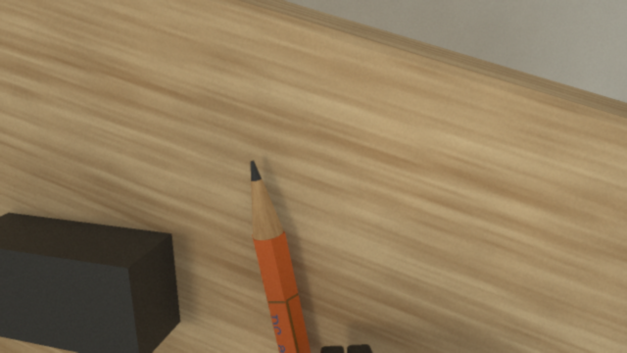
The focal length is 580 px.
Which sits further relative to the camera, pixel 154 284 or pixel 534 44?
pixel 534 44

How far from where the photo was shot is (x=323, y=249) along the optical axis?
0.573ft

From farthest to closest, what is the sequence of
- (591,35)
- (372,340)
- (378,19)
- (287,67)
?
(378,19) → (591,35) → (372,340) → (287,67)

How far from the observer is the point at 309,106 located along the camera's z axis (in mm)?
162

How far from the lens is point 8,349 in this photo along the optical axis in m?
0.232

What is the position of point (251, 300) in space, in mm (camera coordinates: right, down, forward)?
(-20, 40, 189)

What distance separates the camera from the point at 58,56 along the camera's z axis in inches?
7.11

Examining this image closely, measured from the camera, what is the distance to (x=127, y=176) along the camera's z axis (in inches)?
7.38

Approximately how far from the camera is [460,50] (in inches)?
29.68

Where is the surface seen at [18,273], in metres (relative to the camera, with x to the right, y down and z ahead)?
(-0.092, 0.030, 0.181)

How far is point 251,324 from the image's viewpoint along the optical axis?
0.192 m

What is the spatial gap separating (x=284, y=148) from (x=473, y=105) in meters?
0.054

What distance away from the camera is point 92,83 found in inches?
7.09

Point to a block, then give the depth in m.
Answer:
(86,285), 0.174 m

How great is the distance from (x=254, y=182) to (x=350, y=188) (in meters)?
0.028

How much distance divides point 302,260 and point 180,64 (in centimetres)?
6.9

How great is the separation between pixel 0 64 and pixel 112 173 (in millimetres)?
50

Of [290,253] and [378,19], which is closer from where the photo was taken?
[290,253]
